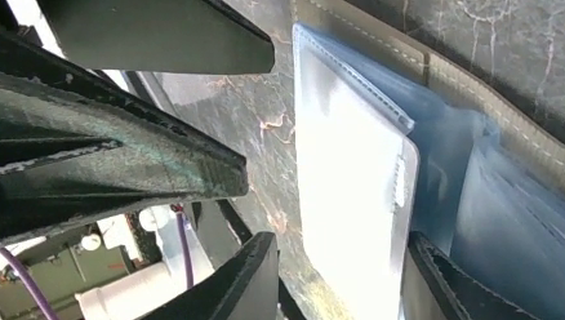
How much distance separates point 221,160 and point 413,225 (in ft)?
0.175

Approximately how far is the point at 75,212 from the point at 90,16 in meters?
0.070

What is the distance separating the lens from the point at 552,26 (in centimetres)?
9.6

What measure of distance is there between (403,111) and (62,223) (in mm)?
99

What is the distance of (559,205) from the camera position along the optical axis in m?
0.100

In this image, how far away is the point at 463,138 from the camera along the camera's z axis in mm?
120

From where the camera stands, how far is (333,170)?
16.3cm

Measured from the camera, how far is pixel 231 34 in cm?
19.2

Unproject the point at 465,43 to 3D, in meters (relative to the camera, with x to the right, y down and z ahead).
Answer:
(0.040, -0.026, 0.119)

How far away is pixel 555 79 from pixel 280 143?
0.546ft

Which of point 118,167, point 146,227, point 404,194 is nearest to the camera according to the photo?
point 404,194

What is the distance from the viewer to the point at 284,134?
249mm

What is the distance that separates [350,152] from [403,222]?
27 mm

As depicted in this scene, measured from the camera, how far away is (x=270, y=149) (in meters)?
0.274

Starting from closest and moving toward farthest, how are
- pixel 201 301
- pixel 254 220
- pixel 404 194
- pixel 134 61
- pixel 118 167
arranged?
pixel 201 301, pixel 404 194, pixel 118 167, pixel 134 61, pixel 254 220

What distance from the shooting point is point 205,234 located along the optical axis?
511 millimetres

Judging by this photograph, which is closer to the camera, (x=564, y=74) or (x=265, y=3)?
(x=564, y=74)

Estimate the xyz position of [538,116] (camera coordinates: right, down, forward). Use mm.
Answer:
(51, -9, 106)

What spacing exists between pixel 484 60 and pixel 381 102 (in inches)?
1.05

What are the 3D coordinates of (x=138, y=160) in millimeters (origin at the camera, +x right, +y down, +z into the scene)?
(-37, 0, 151)

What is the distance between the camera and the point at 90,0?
19.0cm

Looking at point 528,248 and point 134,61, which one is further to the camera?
point 134,61

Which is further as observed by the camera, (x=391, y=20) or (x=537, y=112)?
(x=391, y=20)
